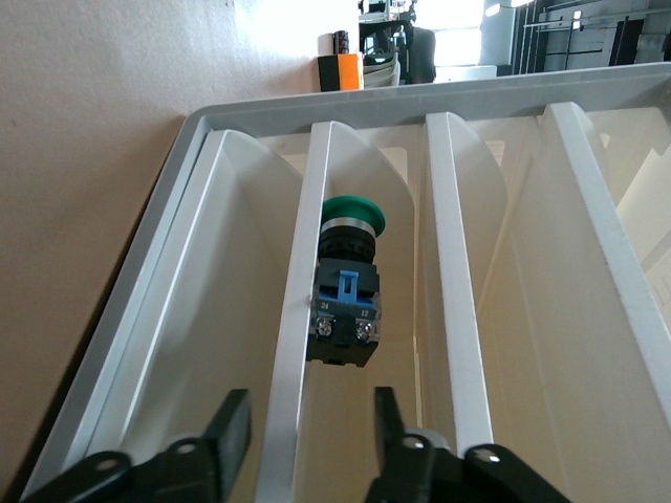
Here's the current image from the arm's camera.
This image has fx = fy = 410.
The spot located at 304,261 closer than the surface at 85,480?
No

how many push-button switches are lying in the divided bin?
just one

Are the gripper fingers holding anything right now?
No, they're empty.

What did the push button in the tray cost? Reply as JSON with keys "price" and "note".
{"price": null, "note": "can't tell the price from the photo"}

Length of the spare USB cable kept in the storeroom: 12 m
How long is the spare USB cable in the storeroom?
The spare USB cable is 12 m long.

